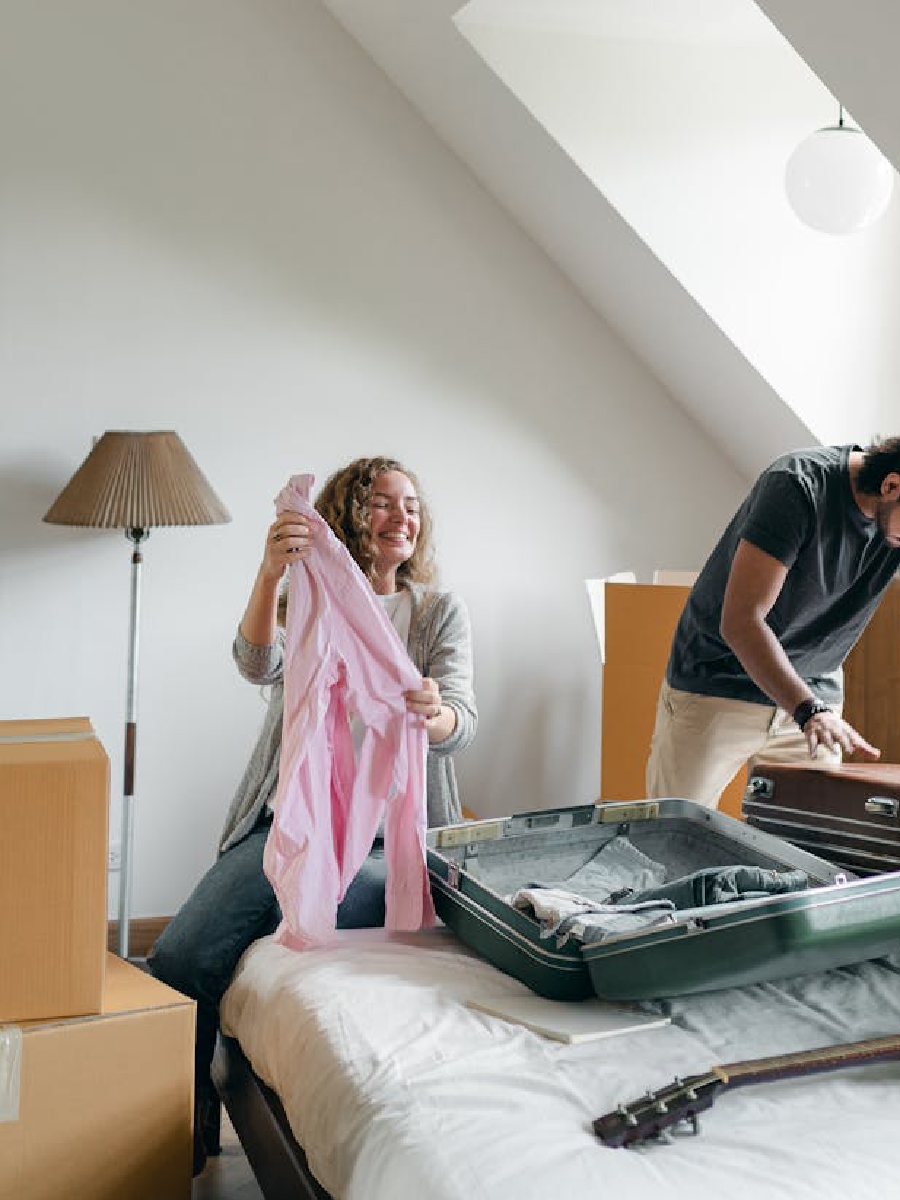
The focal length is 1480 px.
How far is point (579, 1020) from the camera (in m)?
1.710
